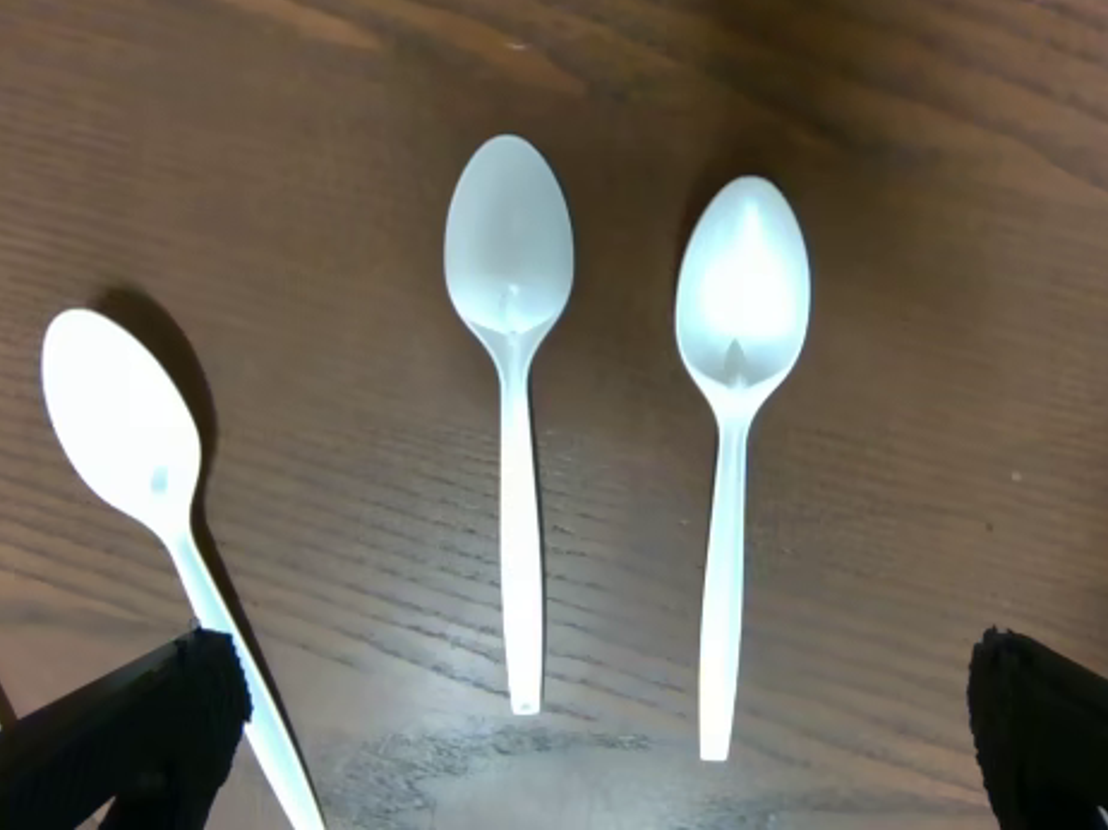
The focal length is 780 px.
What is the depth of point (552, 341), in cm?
23.1
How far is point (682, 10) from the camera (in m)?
0.23
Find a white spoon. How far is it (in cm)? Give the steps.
Pixel: (507, 219)
Edge pixels: (508, 135), (508, 692)
Span in pixels = 692 - 135 = 557 px
Actual span ≈ 16.5 cm
Distance from the camera = focal length * actual span / span in pixels = 780 * 16.5 / 557 = 23.1 cm
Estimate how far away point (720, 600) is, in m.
0.23
